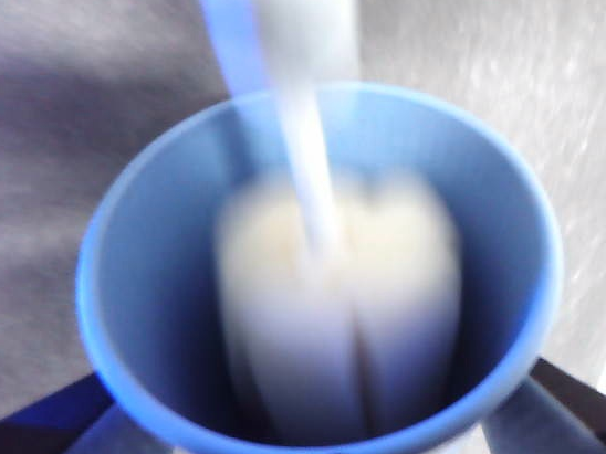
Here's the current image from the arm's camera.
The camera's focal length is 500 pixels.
Prompt: Which sits in front relative to the camera, the spot at column 537, row 111 or the spot at column 361, row 294? Answer in a sentence.
Response: That would be the spot at column 361, row 294.

Prompt: ok so the spot at column 144, row 78 and the spot at column 419, row 250, which one is further away from the camera in this shot
Answer in a sentence.
Response: The more distant is the spot at column 144, row 78.

Prompt: Could you estimate how far the spot at column 246, row 398 is from the camera? Answer in a sentence.
Response: I'd estimate 0.11 metres.

Prompt: I'd like the distance from the camera to the spot at column 317, row 148. Tell me briefly.
Response: 0.11 metres.

